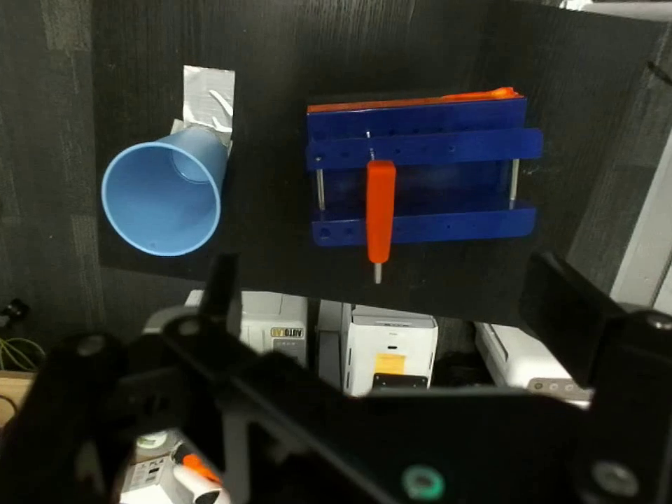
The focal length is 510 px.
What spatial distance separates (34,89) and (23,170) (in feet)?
0.80

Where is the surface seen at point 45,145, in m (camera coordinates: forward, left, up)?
(1.402, 0.830, 0.302)

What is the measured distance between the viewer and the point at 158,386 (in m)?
0.10

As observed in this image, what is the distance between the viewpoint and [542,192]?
0.55 metres

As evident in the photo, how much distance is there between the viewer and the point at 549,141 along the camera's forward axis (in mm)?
532

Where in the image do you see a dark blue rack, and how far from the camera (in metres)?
[437, 148], 0.426 metres

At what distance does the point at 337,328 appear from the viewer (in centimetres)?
157.8

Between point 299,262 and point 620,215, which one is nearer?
point 299,262

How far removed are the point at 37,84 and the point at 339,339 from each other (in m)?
1.11

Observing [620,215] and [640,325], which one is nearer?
[640,325]

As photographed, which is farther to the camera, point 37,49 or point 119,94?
point 37,49

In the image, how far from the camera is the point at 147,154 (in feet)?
1.47

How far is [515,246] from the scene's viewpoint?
22.95 inches

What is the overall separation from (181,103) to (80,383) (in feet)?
1.51

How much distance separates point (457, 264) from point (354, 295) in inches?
4.81

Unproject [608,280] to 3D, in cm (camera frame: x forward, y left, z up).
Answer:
(163.2, -83.4, -8.7)

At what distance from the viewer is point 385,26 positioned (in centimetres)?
48.3

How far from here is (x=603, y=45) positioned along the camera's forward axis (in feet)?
1.63
